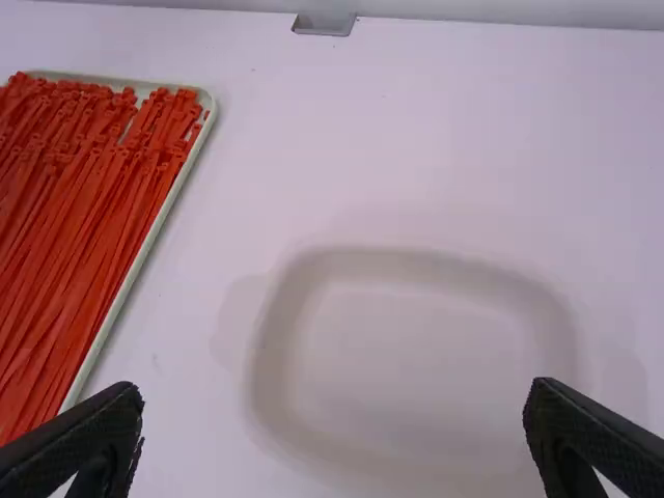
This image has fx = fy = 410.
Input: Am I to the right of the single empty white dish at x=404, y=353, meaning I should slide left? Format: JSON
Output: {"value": false}
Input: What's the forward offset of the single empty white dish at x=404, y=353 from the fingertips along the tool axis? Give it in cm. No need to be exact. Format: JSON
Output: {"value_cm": 14}
